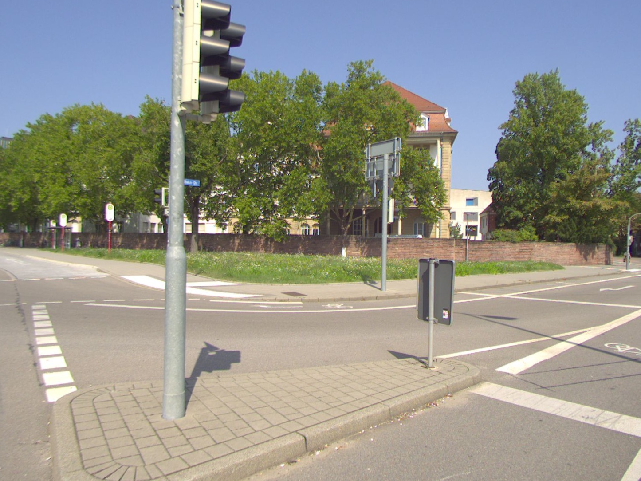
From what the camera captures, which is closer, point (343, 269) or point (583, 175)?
point (343, 269)

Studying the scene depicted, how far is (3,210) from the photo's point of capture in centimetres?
6673

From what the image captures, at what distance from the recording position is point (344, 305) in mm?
11761

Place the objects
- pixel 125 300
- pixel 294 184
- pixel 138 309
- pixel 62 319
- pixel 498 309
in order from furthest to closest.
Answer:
pixel 294 184 → pixel 498 309 → pixel 125 300 → pixel 138 309 → pixel 62 319

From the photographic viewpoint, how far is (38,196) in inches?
1936

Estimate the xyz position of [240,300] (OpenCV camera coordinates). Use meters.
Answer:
(-2.22, 1.59, 12.15)

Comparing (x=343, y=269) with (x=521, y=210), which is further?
(x=521, y=210)

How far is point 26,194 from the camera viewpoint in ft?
176

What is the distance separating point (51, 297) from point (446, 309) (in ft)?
31.9

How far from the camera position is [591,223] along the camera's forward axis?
45676 millimetres

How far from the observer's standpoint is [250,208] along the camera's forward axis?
44.2 m

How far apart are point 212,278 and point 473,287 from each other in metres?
10.3

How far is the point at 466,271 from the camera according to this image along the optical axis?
23394mm

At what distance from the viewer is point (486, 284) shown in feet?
61.6

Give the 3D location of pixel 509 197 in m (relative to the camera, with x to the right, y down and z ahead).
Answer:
(30.19, -6.56, 70.85)

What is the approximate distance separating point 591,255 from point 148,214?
64677mm

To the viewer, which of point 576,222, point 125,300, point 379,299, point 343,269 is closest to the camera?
point 125,300

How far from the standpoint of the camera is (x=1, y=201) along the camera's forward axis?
192ft

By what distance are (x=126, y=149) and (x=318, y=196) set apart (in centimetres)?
2276

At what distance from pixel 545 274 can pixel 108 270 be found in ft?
76.5

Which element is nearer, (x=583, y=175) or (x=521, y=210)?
(x=583, y=175)

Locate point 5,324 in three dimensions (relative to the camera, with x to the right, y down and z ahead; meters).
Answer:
(-5.38, 1.38, 7.48)

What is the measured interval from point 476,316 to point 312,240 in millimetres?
35979
